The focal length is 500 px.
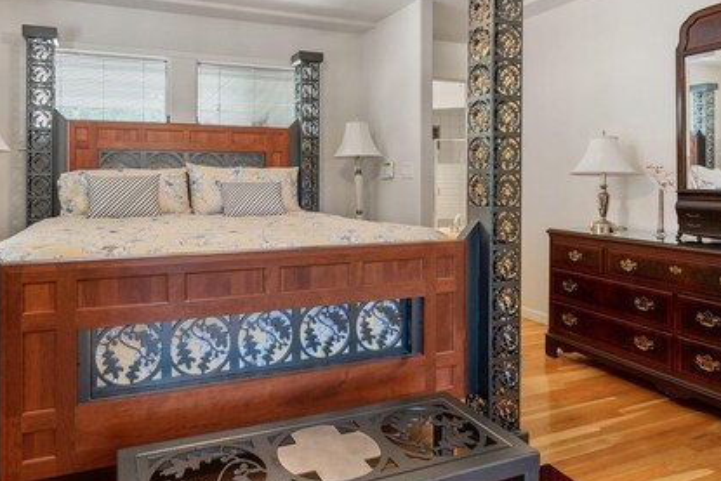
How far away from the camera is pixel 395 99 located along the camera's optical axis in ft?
14.1

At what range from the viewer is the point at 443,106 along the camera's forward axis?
6.79 m

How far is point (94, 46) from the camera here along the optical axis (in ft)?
12.1

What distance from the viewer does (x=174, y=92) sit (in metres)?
3.99

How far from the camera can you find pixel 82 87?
3.75 m

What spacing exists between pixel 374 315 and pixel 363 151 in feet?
7.92

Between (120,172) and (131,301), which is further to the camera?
(120,172)

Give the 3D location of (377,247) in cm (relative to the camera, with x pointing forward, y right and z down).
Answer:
(204, 6, 2)

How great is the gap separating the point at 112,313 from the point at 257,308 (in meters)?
0.50

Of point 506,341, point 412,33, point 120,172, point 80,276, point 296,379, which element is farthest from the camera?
point 412,33

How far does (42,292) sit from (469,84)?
1.87 meters

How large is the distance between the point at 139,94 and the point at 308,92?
1.46m

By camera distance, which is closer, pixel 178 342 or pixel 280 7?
pixel 178 342

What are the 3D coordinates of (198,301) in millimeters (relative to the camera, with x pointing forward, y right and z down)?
(1718, -571, 209)

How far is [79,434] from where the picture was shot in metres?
1.60

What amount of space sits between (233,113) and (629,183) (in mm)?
3159

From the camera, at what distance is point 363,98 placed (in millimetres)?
4760

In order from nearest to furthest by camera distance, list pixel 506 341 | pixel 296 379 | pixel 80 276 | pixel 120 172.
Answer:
1. pixel 80 276
2. pixel 296 379
3. pixel 506 341
4. pixel 120 172

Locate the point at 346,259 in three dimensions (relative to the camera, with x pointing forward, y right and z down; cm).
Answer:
(198, -6, 7)

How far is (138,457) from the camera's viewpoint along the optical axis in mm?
1418

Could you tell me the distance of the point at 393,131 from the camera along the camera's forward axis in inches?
171

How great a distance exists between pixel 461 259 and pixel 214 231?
3.51 feet

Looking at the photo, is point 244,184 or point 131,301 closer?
point 131,301
